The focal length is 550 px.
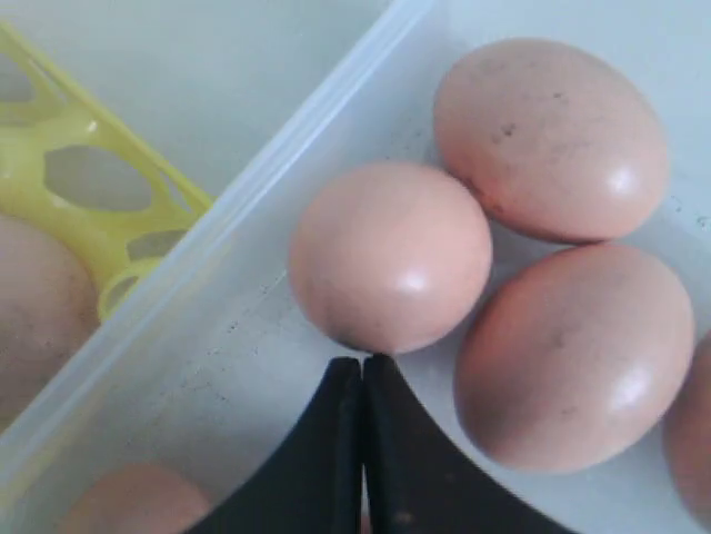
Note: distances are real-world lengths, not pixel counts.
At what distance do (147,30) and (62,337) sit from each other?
10.6cm

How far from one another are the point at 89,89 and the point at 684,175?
7.18 inches

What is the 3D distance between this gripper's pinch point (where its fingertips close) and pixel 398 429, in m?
0.035

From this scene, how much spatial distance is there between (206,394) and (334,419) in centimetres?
8.1

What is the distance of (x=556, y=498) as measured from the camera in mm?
152

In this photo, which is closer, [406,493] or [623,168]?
[406,493]

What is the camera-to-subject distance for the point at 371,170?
0.120 metres

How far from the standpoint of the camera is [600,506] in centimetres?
15.1

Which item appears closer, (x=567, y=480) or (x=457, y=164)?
(x=457, y=164)

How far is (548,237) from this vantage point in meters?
0.130

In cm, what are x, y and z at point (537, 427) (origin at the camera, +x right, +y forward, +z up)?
(3.7, 11.0, -3.6)

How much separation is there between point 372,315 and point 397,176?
0.099 feet

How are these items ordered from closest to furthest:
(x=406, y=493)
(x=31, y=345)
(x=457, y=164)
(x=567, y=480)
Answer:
(x=406, y=493) < (x=31, y=345) < (x=457, y=164) < (x=567, y=480)

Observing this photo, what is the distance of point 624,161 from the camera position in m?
0.120

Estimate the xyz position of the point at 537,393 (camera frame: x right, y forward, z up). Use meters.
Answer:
(0.036, 0.110, -0.030)

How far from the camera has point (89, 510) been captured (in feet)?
0.398

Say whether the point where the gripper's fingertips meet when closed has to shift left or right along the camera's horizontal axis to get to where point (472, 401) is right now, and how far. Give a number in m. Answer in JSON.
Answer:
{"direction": "right", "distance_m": 0.024}

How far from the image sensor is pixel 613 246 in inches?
4.89

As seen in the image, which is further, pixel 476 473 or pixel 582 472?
pixel 582 472

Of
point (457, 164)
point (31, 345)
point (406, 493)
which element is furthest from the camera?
point (457, 164)

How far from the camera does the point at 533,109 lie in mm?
118

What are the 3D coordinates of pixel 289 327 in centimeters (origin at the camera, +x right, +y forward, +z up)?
(-1.9, 16.0, -2.4)

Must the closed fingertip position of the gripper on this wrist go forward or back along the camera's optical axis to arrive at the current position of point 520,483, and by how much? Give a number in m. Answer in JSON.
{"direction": "forward", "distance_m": 0.033}

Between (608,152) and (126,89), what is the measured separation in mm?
139

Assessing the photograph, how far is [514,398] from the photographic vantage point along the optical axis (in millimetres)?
111

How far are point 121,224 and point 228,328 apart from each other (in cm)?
4.2

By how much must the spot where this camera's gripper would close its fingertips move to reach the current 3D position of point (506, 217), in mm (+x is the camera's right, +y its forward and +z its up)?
(34, 10, 40)
